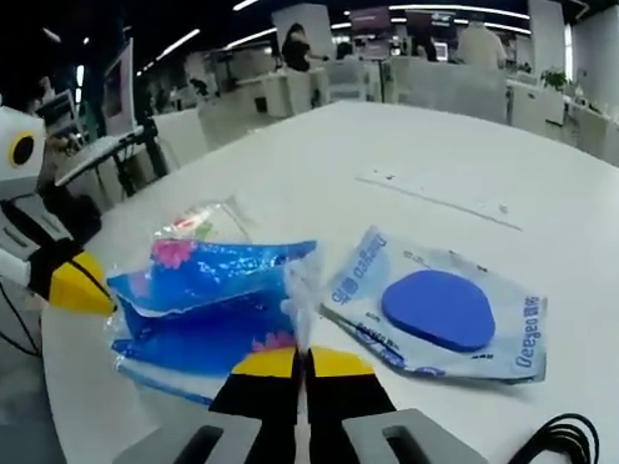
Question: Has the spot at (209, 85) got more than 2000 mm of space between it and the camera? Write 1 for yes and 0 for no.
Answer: 1

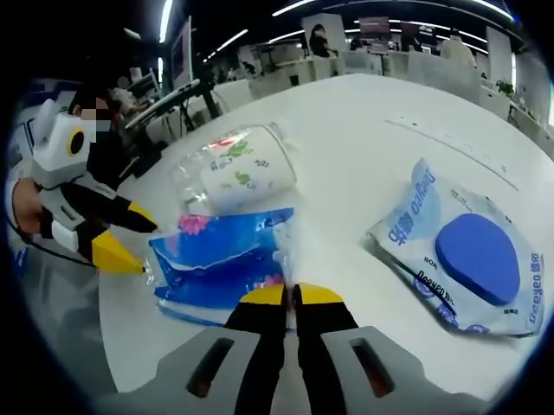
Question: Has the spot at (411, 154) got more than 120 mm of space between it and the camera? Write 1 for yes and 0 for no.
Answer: 1

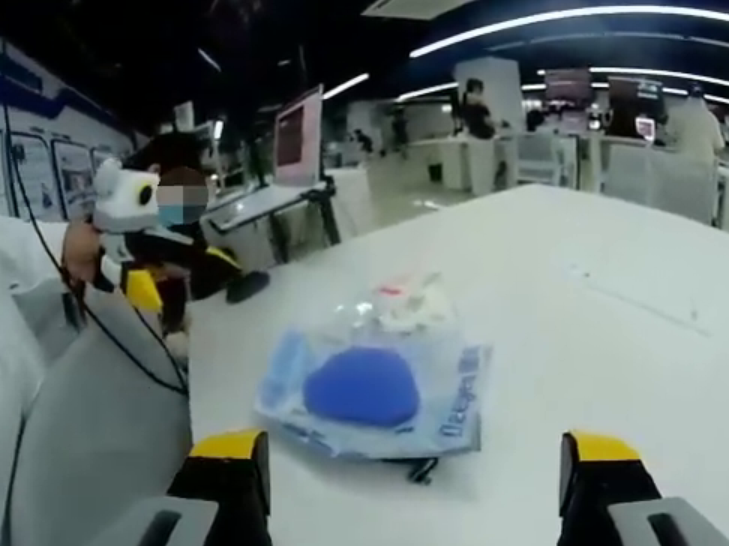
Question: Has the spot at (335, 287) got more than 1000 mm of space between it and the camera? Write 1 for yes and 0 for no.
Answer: 0

